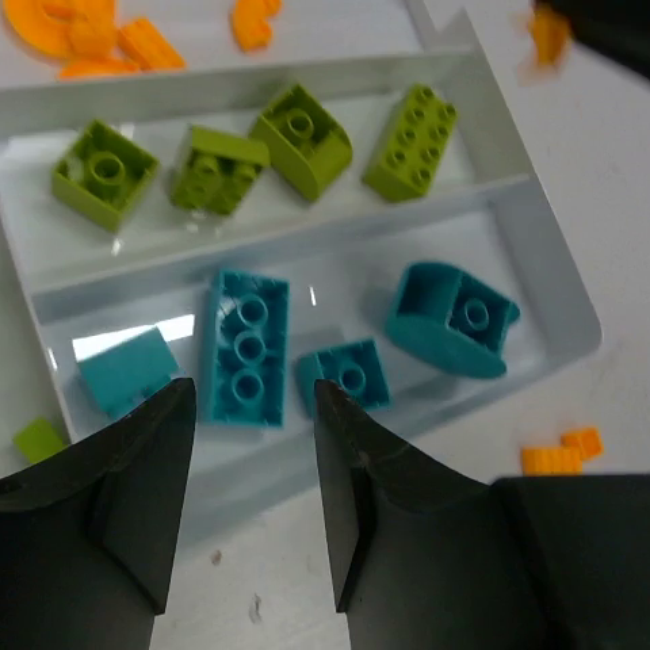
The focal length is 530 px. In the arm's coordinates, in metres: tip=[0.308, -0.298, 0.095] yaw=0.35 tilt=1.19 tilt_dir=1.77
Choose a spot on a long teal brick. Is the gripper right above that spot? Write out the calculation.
Long teal brick: at (247, 339)
Where the gripper would land: (212, 415)
Error right in the image ≈ 0.014 m
Error up in the image ≈ 0.032 m
Image right, in the arm's axes = (cos(yaw), sin(yaw)) = (cos(0.35), sin(0.35)) = (0.939, 0.343)
Image up, in the arm's axes = (-sin(yaw), cos(yaw)) = (-0.343, 0.939)
Move = error right * image right + error up * image up = 0.014 * (0.939, 0.343) + 0.032 * (-0.343, 0.939) = (0.002, 0.035) m
Goal = tip + move = (0.308, -0.298) + (0.002, 0.035) = (0.310, -0.263) m
Length of the move = sqrt(0.002^2 + 0.035^2) = 0.035 m
Lined up (within 0.02 m)? 0.035 >= 0.02, so no
